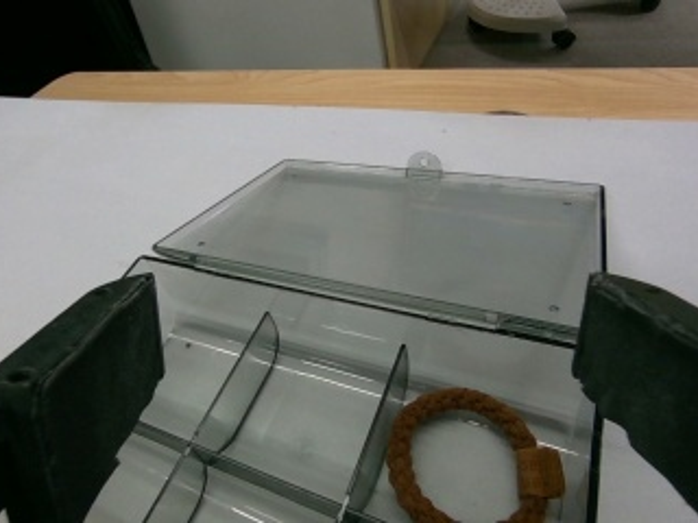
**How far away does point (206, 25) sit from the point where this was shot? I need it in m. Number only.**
1.480

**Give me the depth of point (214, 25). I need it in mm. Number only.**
1474

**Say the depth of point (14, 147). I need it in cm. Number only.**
41.8

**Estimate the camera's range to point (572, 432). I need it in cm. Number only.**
16.3

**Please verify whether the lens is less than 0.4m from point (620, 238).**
Yes

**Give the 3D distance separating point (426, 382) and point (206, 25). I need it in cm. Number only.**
159.8

